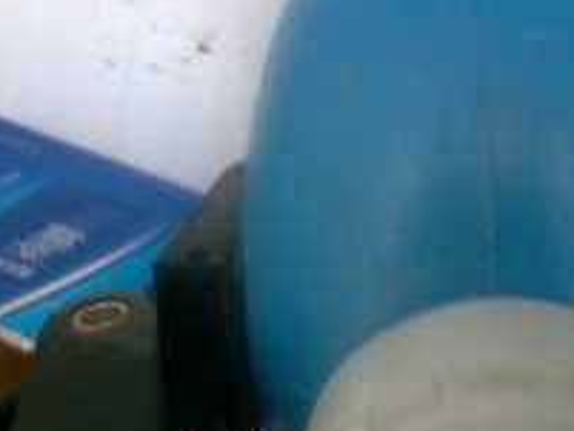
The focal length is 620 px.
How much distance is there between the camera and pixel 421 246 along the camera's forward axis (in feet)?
0.220

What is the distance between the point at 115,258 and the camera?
29.6cm

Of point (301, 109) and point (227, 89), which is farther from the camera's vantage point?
point (227, 89)

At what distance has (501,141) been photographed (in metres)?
0.066

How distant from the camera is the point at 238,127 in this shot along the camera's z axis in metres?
0.361

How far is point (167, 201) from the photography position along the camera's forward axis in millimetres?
361

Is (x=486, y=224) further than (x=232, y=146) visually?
No

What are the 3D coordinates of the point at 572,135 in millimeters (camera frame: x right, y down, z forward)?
(32, -9, 65)

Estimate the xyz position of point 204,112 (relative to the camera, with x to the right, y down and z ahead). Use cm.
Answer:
(-4.5, -5.9, 36.4)

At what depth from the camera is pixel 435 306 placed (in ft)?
0.216

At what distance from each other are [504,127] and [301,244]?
1.07 inches

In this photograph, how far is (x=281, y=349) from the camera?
0.251 ft

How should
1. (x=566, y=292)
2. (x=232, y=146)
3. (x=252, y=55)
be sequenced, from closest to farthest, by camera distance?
(x=566, y=292) < (x=252, y=55) < (x=232, y=146)

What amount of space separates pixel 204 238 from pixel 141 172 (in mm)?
308

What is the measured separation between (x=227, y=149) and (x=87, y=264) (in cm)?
11.2

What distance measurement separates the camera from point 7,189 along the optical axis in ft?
1.070

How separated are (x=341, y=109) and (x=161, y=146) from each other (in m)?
0.317
